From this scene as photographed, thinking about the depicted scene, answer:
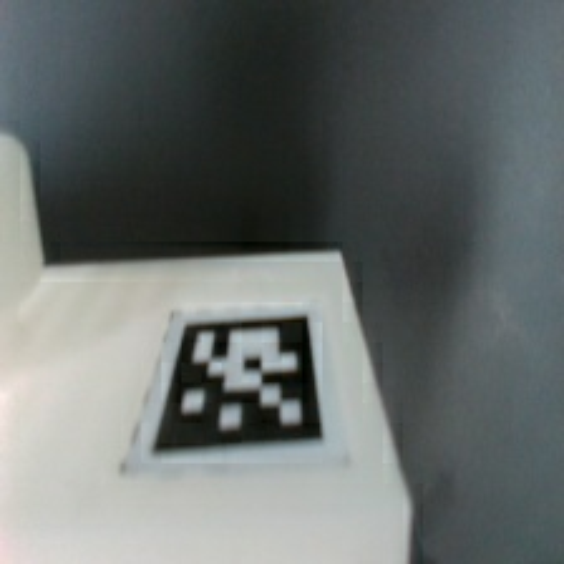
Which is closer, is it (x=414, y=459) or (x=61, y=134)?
(x=61, y=134)

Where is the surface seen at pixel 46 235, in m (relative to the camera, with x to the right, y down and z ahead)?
(-0.059, -0.006, 0.099)

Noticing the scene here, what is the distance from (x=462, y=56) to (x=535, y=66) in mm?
18

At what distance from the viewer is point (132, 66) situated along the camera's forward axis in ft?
0.304

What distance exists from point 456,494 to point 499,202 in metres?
0.050

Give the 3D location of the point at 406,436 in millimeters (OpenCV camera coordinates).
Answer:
(34, 26, 114)

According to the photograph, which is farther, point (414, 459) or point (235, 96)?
point (414, 459)

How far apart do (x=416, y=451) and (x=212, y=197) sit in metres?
0.070

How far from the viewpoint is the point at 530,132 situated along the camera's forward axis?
0.325 feet

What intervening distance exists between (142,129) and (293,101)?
1.43 inches

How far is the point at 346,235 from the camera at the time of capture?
102 millimetres

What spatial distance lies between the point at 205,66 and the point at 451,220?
0.214ft

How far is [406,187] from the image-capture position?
3.96 inches

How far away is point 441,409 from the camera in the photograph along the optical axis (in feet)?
0.370

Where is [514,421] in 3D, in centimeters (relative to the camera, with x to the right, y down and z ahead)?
(6.6, 2.3, 11.5)

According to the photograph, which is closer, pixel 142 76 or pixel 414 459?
pixel 142 76

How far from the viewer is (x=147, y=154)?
3.79 inches

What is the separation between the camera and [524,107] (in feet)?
0.321

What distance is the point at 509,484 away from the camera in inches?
4.66

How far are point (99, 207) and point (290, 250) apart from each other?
48 millimetres

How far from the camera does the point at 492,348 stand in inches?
4.33
